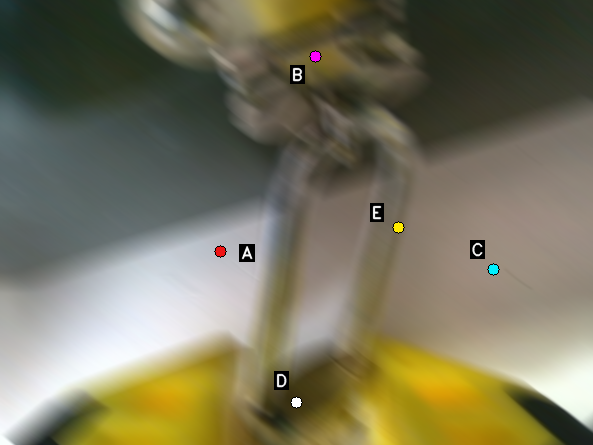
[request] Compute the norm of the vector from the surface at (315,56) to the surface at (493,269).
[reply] Roughly 75 mm.
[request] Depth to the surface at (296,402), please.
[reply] Somewhere near 78 mm.
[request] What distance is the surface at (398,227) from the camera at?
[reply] About 98 mm from the camera.
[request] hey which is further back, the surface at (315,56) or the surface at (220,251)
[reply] My answer is the surface at (220,251).
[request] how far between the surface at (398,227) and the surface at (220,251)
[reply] Somewhere around 51 mm.
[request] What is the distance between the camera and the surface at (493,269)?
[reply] It's about 92 mm away.
